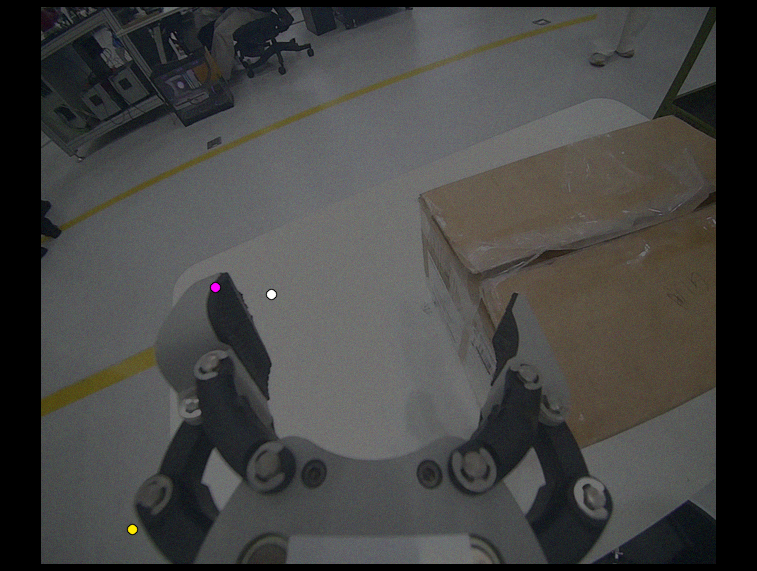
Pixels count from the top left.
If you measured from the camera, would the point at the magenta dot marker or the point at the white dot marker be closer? The point at the magenta dot marker
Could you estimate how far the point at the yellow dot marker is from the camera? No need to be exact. 33 in
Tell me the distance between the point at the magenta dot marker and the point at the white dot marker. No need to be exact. 15 in
